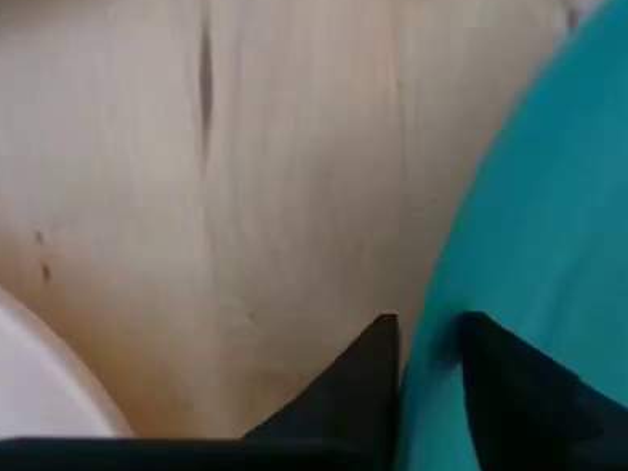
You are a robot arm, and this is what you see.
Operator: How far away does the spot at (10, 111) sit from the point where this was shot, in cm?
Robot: 11.9 cm
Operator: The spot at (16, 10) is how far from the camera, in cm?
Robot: 11.9 cm
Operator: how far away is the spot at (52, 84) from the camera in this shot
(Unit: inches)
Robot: 4.7 in
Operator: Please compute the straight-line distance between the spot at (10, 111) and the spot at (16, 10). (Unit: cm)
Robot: 2.1 cm
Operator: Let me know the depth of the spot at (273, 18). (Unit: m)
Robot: 0.121 m
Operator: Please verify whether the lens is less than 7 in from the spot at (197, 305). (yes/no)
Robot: yes
